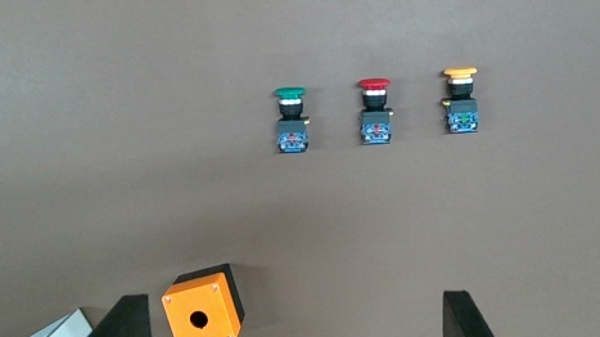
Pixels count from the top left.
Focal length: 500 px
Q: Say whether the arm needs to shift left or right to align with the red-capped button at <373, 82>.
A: right
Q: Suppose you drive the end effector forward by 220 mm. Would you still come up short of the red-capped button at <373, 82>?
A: yes
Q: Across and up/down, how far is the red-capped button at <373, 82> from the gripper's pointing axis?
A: right: 67 mm, up: 54 mm
